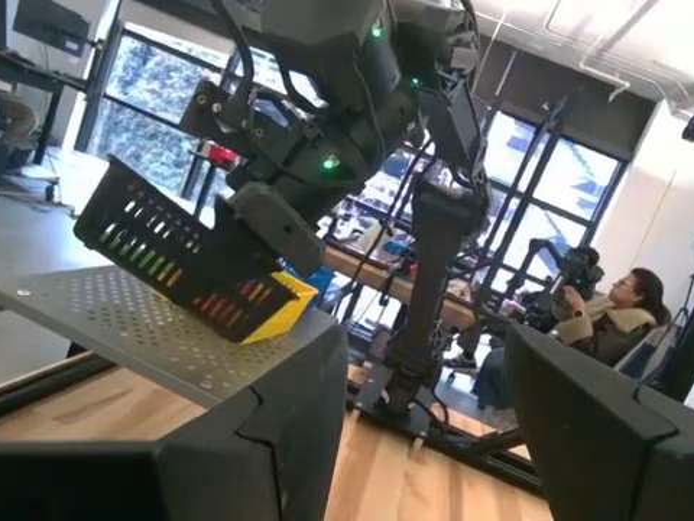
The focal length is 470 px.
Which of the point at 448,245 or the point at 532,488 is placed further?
the point at 532,488

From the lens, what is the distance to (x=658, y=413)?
61 mm

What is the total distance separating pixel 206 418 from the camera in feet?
0.215

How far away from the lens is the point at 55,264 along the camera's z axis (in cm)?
305.2

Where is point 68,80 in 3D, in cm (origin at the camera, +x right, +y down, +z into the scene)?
(-230.8, -150.2, 411.9)

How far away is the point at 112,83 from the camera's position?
470.8 centimetres

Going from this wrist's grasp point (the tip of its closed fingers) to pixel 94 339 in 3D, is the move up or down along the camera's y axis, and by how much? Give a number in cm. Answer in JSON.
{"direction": "down", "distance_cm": 4.1}

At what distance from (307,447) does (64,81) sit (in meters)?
4.880

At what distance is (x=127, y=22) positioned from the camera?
4617 millimetres

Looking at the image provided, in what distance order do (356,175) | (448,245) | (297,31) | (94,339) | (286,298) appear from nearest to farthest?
(297,31) < (356,175) < (286,298) < (94,339) < (448,245)

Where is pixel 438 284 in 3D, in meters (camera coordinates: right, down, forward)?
(0.122, 0.032, 0.612)

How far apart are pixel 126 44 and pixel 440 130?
16.774 feet

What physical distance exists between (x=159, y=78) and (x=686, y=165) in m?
4.825

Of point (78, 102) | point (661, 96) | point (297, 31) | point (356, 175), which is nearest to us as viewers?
point (297, 31)

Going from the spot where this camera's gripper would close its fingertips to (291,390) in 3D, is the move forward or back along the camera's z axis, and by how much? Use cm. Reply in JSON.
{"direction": "back", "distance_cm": 3.5}

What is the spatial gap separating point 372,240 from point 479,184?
181.2 cm

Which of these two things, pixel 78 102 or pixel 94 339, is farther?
pixel 78 102

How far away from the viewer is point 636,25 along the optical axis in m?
3.285

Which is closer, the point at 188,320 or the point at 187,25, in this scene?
the point at 188,320

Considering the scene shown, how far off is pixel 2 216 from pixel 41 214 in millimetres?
326

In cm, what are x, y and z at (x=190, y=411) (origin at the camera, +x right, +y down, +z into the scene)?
(-19.4, 18.9, 60.2)

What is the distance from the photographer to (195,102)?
28.1 cm

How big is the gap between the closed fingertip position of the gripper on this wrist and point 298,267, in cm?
15.1

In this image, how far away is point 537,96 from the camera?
4116 mm

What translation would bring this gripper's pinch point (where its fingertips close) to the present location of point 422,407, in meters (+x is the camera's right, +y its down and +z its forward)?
(0.103, 0.218, 0.639)

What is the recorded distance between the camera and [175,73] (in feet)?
15.019

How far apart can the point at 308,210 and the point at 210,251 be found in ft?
0.227
